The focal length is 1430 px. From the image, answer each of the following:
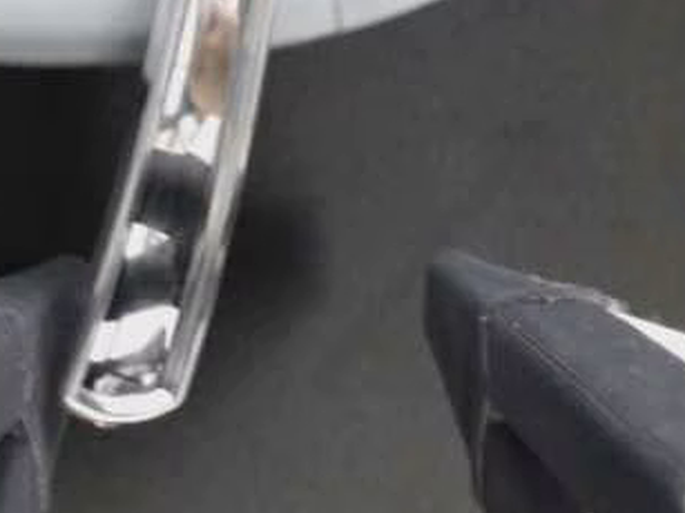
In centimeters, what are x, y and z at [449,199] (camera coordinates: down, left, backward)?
(-0.7, -1.4, -18.7)

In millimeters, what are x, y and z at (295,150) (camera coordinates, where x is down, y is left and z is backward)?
(-13, 6, -178)

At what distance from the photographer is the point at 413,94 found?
7.16 inches

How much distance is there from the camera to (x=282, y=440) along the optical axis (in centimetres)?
18.5

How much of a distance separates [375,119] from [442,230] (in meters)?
0.018

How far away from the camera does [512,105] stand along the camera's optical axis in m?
0.188

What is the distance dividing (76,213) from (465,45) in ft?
0.177

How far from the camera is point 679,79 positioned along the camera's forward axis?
0.647 ft

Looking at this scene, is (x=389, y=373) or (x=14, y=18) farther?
(x=389, y=373)

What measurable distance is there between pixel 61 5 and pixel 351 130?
5.5 centimetres

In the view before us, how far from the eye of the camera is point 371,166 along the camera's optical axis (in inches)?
7.14

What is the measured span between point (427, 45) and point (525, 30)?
0.047ft

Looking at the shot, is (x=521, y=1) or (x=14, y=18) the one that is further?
(x=521, y=1)

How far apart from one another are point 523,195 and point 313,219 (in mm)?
30

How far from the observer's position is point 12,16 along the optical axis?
0.131 m

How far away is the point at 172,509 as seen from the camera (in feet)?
0.593

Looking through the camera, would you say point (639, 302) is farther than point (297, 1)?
Yes

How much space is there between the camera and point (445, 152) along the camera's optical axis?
18.5cm

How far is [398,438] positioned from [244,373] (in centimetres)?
2.4

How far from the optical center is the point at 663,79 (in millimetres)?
196

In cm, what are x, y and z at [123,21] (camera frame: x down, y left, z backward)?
(-2.2, 2.1, -13.5)
